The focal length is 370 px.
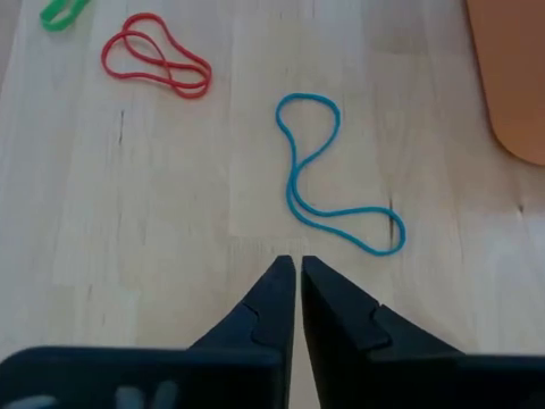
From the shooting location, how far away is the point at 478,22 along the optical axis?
26.4 cm

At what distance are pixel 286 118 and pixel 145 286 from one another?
13.2cm

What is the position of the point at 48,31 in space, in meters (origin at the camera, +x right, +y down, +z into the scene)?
(-0.146, -0.113, 0.230)

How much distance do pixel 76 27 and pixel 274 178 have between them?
16.5 cm

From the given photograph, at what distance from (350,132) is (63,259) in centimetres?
18.6

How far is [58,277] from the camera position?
186 mm

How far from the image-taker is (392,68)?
0.857ft

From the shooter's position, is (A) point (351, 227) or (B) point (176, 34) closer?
(A) point (351, 227)

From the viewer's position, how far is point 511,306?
0.22 m

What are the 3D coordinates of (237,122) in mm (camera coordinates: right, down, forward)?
(-22, -52, 230)

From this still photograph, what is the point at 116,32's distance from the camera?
0.24 metres

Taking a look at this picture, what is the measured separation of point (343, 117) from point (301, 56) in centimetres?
5.3

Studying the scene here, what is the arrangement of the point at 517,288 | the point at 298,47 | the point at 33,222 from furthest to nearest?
the point at 298,47 > the point at 517,288 > the point at 33,222

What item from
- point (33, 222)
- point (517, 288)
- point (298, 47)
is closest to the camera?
point (33, 222)

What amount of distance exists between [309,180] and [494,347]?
0.14m

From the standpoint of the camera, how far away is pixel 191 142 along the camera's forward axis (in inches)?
8.71

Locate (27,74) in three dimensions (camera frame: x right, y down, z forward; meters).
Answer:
(-0.152, -0.081, 0.218)

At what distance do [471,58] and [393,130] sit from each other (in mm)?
91

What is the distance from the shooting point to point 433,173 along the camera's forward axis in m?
0.24

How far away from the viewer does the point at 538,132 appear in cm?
21.9

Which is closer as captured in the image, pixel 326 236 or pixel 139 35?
pixel 326 236

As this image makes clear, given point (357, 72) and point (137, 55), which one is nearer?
point (137, 55)

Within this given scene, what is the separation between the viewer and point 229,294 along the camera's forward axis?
0.20 metres
